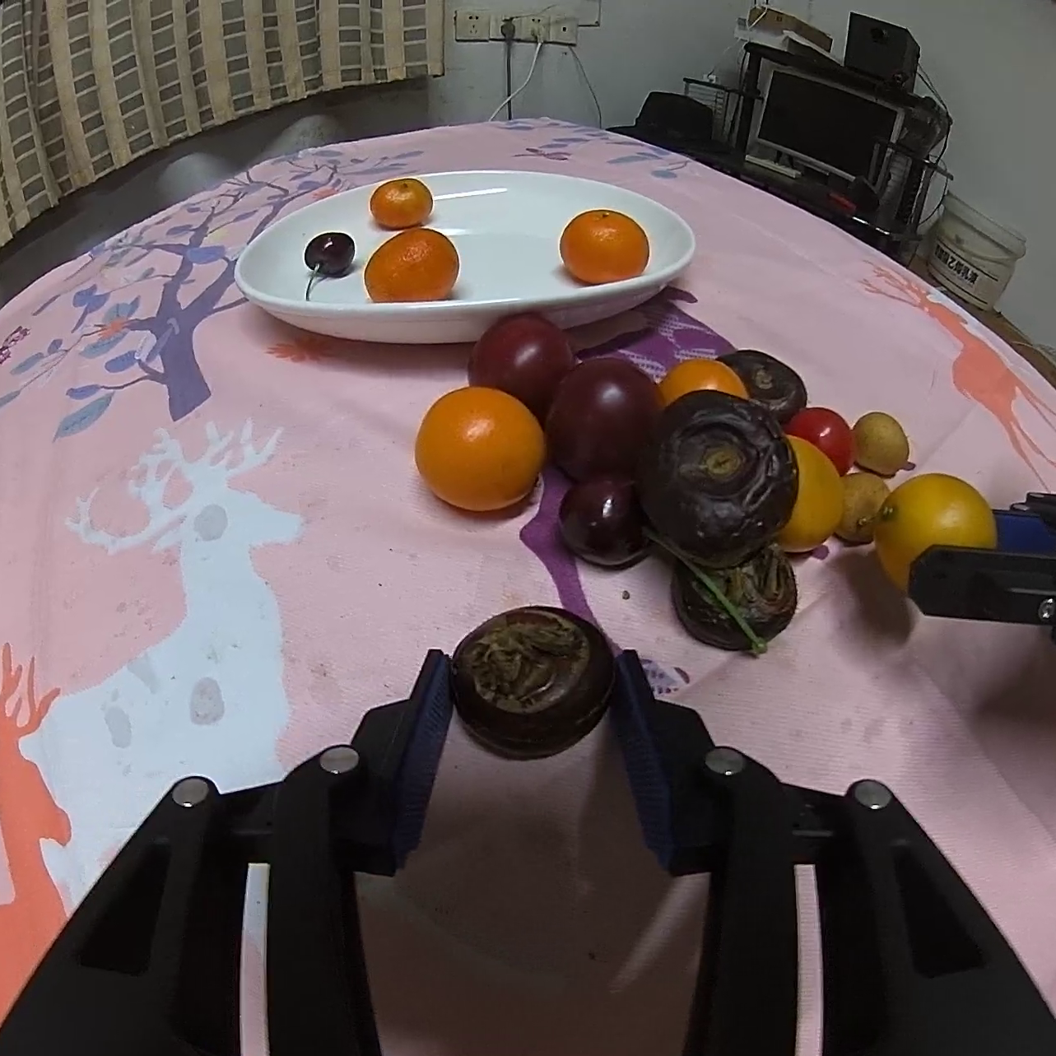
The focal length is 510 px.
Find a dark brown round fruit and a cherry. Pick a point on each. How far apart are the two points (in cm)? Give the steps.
Dark brown round fruit: pixel (534, 692), depth ≈ 10.5 cm
Cherry: pixel (331, 253), depth ≈ 23.0 cm
Offset across the image ≈ 22.0 cm
Depth offset = 23.0 - 10.5 = 12.5 cm
Total distance = √(offset across the image² + depth offset²) = √(22.0² + 12.5²) = 25.3 cm
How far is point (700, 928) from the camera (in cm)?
8.8
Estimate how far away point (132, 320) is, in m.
0.24
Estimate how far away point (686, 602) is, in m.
0.13
